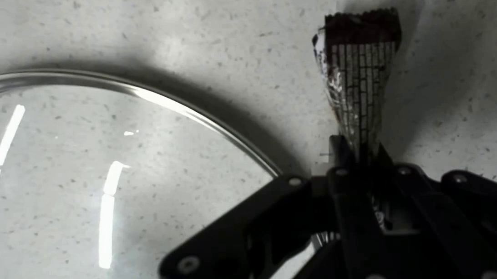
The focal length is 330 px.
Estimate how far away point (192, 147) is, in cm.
18.3
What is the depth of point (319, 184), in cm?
12.9
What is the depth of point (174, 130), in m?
0.179
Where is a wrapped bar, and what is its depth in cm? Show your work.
Pixel: (362, 71)
Opposite edges: (354, 14), (368, 159)
Apparent size = sqrt((368 - 354)^2 + (159 - 14)^2) = 146 px
Real size ≈ 6.1 cm
Depth = focal length * real size / apparent size = 330 * 6.1 / 146 = 13.8 cm
